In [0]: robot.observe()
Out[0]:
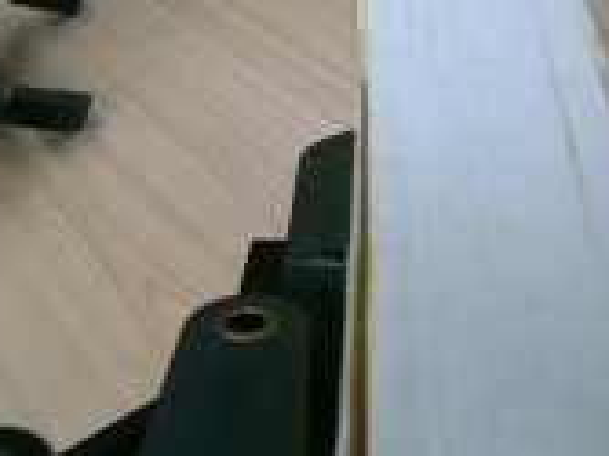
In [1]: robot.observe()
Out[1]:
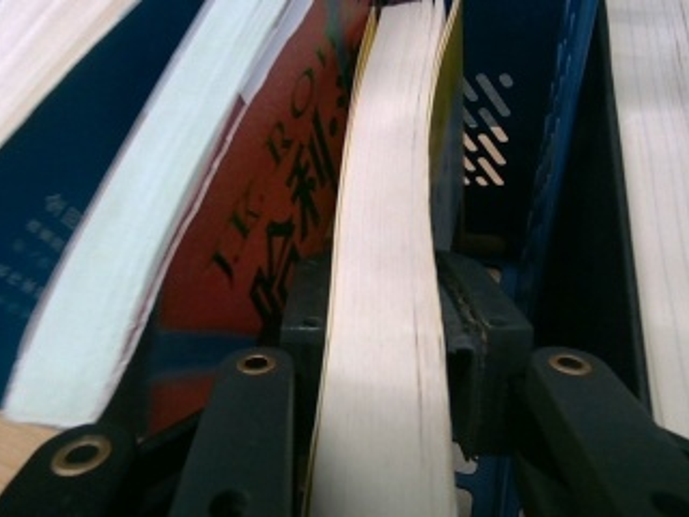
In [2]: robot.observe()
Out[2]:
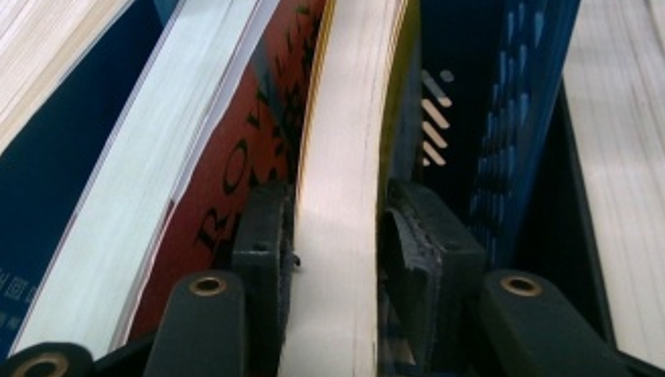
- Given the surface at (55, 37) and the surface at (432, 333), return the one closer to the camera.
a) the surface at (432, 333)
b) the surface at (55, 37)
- a
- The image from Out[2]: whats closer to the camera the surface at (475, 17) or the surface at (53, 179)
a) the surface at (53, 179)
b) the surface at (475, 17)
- a
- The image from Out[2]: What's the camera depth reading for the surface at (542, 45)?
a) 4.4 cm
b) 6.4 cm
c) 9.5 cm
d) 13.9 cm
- c
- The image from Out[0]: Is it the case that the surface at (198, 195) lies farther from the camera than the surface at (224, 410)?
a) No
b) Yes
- b
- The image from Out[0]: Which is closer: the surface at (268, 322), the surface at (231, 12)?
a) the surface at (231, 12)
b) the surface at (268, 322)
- b
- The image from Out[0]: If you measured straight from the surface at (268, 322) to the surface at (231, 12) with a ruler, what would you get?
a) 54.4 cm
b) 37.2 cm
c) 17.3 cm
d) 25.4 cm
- b
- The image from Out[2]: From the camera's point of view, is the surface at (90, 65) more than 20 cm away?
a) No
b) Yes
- a
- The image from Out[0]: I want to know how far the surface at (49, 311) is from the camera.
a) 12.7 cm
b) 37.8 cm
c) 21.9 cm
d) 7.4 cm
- b
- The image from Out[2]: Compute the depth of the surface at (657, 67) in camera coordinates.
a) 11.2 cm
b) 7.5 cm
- a
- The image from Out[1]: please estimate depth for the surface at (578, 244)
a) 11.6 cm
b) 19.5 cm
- a
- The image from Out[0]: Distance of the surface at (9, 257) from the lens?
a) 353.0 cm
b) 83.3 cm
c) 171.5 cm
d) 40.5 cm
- d
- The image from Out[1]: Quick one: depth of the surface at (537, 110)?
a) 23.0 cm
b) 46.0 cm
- a
